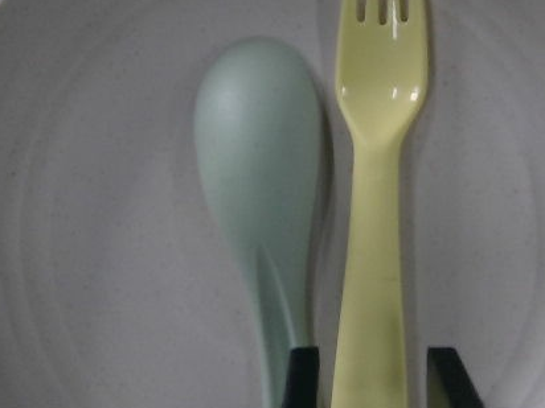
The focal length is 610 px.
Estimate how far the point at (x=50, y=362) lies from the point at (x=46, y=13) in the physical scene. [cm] Approx. 10.2 cm.
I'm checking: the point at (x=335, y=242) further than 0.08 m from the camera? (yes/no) Yes.
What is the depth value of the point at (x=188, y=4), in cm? Approx. 17.6 cm.
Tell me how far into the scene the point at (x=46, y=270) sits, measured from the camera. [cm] Approx. 19.2 cm.
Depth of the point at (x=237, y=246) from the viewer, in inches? Approx. 6.8 in.
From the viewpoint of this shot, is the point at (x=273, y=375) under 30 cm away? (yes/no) Yes.
